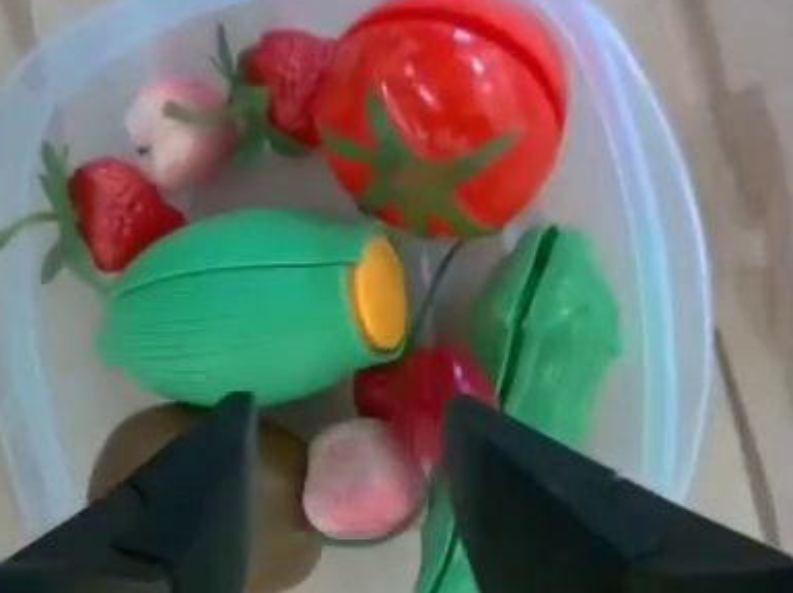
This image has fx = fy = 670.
Operator: Up or down in my own frame, to aim at the green star cap? Return JSON.
Robot: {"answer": "up"}
Operator: How far to the side of the end effector does the green star cap lie in millimetres? Return JSON. Positive means right.
Robot: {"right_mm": 14}
Operator: Tell me the along-axis distance from the gripper's tips to the pale pink berry. Use millimetres. Return JSON.
Robot: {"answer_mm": 37}
